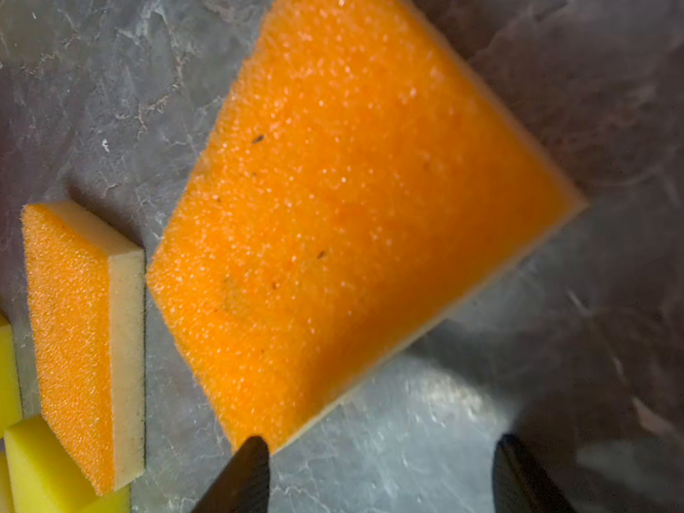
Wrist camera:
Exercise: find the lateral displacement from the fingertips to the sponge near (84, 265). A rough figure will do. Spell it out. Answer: left by eleven centimetres
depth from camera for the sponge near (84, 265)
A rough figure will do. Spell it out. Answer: seventeen centimetres
